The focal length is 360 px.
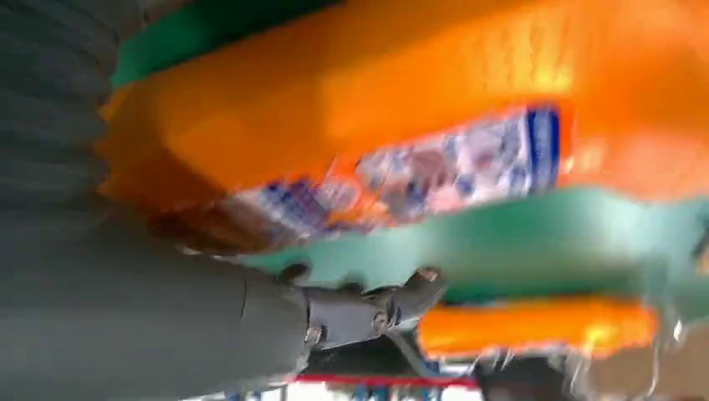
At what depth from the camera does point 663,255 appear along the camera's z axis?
1.088 feet

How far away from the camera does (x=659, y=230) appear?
0.290 metres

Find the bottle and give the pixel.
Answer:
(375,109)

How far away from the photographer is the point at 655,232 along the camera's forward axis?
0.957 feet

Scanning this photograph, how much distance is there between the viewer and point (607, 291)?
430 millimetres

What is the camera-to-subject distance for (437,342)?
0.489m
